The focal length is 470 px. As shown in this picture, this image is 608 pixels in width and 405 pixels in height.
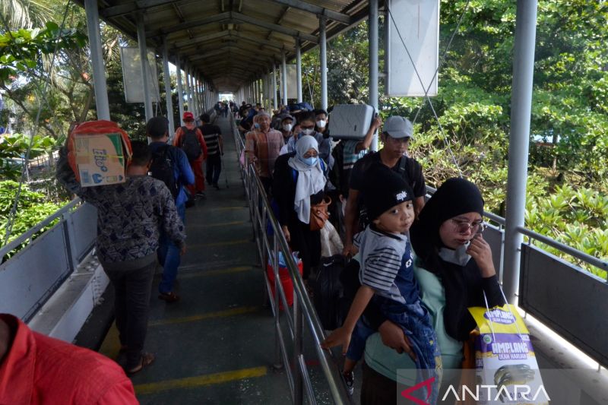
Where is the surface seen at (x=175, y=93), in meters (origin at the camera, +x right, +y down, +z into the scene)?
(-5.90, -4.98, 21.38)

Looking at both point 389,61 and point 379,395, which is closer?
point 379,395

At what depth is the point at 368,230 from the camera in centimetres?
177

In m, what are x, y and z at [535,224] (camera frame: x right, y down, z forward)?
(3.77, 0.36, 7.61)

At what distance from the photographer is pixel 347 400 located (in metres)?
1.14

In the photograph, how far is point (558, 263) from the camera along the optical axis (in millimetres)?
3193

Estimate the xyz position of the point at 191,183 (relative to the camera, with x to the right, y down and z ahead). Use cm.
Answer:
(-96, -16, 396)

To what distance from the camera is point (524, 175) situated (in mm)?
3570

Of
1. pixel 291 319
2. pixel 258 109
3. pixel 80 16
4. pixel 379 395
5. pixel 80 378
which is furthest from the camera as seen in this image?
pixel 80 16

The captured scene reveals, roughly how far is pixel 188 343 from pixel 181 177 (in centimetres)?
142

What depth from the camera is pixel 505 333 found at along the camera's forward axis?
141 centimetres

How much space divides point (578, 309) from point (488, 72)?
47.1 feet

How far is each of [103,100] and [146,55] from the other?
2.92 m

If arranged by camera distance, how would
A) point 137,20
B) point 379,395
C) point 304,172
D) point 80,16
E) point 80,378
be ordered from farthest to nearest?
1. point 80,16
2. point 137,20
3. point 304,172
4. point 379,395
5. point 80,378

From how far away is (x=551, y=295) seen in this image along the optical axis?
10.8ft

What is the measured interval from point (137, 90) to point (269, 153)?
337 centimetres

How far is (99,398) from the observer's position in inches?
34.1

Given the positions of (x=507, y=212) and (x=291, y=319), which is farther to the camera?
(x=507, y=212)

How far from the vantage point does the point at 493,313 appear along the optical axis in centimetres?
147

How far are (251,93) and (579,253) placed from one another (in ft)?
110

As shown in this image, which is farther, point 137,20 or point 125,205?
point 137,20

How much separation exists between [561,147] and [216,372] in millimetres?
11927

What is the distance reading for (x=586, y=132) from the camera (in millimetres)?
11414
